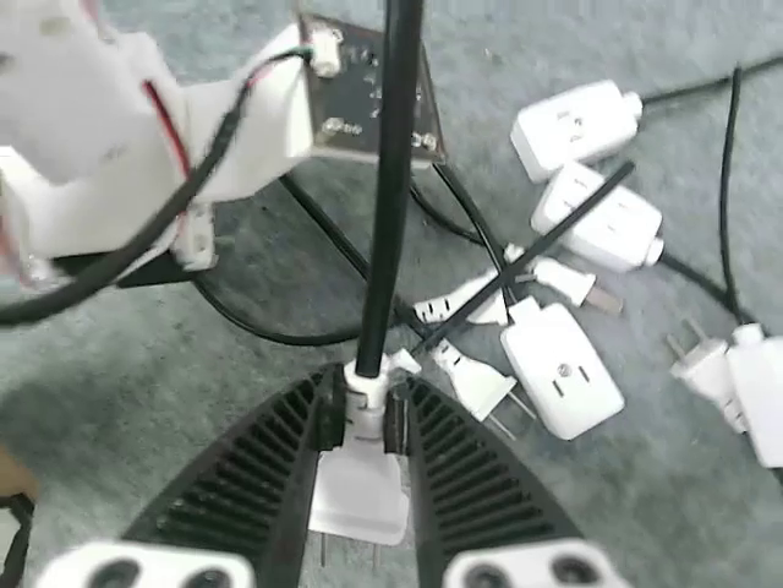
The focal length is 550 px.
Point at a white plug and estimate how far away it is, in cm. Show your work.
Location: (589, 121)
Opposite edges: (516, 150), (640, 103)
Size in pixels = √((640 - 516)² + (150 - 103)²) = 133 px
True size ≈ 6.2 cm
Distance from the camera = focal length × true size / size in pixels = 550 × 6.2 / 133 = 25.6 cm
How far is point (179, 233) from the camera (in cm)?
15.7
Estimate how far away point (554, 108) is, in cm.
25.0
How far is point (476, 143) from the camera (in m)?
0.264
